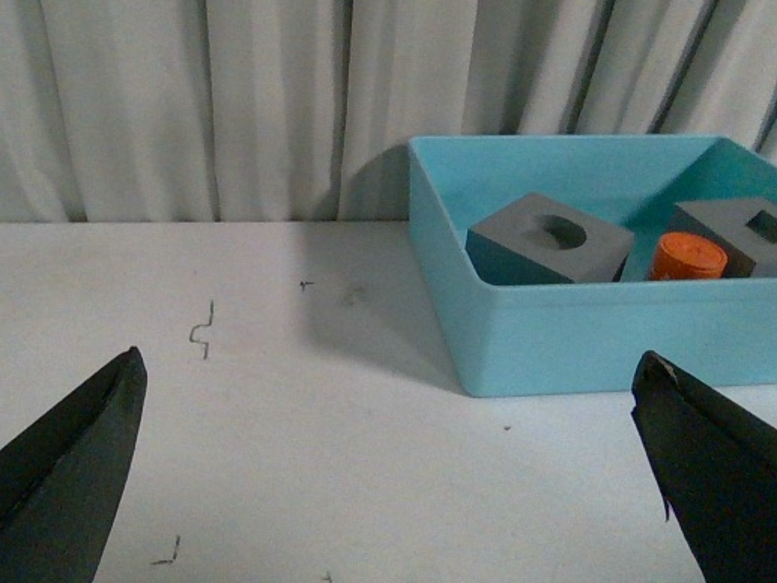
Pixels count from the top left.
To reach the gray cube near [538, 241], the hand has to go right.
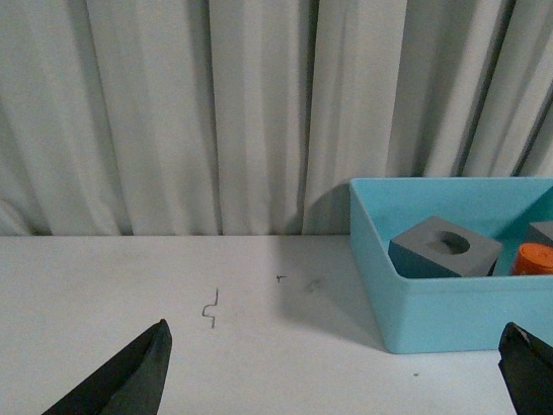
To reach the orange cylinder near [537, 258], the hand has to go right.
